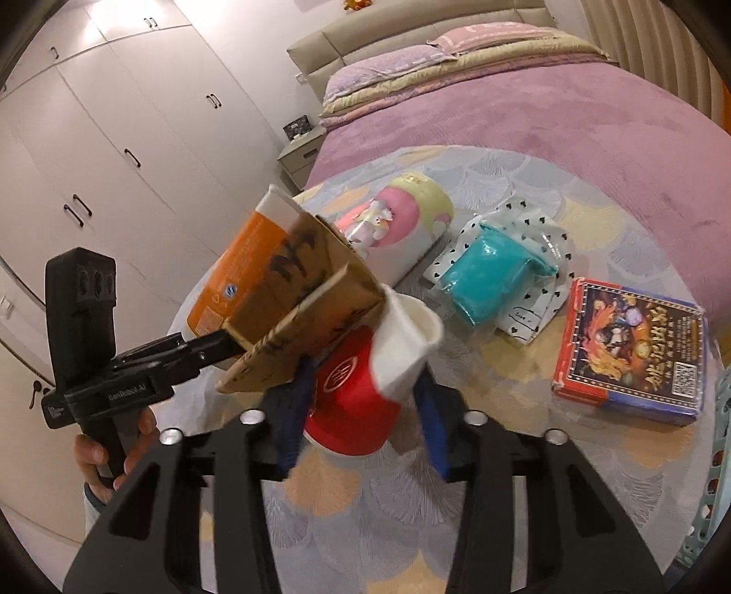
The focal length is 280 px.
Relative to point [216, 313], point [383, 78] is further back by 37 in.
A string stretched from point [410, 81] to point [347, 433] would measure 58 in.
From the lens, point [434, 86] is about 41 in away.
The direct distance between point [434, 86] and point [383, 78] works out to 11 in.
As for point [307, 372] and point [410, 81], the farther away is point [410, 81].
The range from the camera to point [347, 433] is 4 in.
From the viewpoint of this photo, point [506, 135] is 22 in away.
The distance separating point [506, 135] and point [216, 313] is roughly 29 in.
